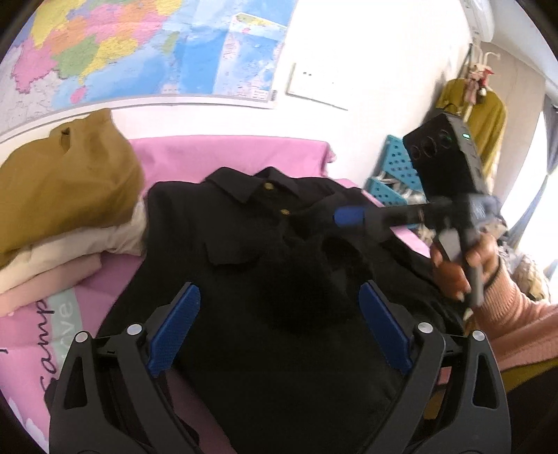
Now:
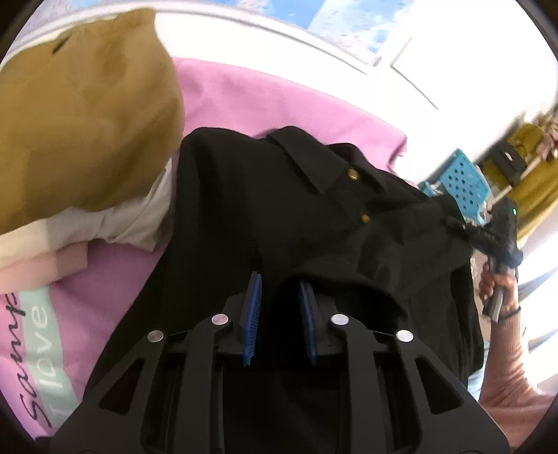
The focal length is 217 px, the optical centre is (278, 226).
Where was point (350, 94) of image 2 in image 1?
[264, 128]
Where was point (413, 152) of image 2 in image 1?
[345, 154]
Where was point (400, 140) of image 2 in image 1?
[323, 149]
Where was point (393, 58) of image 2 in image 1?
[285, 87]
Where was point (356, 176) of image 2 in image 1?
[271, 187]
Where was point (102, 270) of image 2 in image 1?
[111, 272]
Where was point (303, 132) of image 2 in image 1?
[230, 168]
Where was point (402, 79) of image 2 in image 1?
[302, 99]
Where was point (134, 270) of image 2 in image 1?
[131, 268]
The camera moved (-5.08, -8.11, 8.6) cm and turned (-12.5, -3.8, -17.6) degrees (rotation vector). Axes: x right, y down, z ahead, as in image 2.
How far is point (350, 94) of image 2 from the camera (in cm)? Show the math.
In image 1: (264, 128)
Lens distortion: too large to triangulate
Depth ≈ 33.2 cm
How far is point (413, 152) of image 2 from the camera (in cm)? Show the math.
In image 1: (345, 154)
Lens distortion: too large to triangulate
Depth ≈ 54.8 cm
